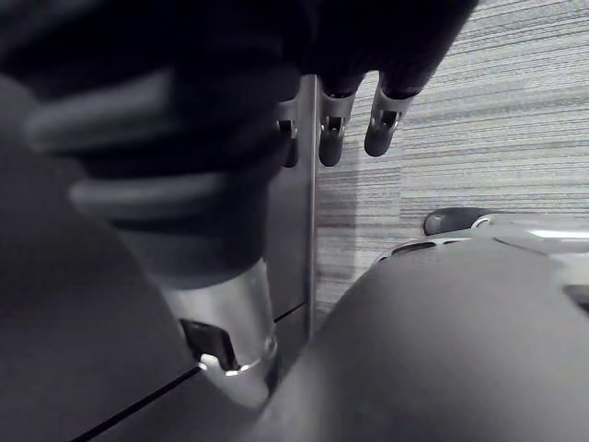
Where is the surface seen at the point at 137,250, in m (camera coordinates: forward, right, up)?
(0.057, -0.031, -0.004)

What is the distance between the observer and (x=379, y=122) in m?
0.151

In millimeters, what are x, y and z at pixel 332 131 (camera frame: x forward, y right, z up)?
(168, 27, 61)

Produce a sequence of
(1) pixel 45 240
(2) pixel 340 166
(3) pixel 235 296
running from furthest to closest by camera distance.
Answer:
(2) pixel 340 166, (1) pixel 45 240, (3) pixel 235 296

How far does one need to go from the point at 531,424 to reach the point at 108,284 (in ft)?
0.520

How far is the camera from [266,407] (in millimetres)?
68

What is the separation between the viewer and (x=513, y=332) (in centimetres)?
6.9

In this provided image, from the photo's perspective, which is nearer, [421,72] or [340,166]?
[421,72]

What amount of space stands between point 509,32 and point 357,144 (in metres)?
0.316

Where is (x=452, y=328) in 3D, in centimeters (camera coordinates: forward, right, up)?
(7.3, 4.3, -2.6)

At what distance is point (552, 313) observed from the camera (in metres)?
0.073

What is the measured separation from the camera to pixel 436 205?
0.536 meters

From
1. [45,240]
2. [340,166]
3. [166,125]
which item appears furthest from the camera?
[340,166]

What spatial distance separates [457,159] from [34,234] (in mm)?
602

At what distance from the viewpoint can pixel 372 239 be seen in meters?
0.594

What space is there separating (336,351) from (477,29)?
679 millimetres

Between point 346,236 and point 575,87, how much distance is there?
1.504 feet

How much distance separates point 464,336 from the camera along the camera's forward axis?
70mm

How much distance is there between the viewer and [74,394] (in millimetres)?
120

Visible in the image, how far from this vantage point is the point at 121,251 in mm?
140

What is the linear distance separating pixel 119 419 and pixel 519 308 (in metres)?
0.179

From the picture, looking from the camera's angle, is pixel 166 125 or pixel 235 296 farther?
pixel 235 296

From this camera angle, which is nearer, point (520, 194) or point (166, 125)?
point (166, 125)
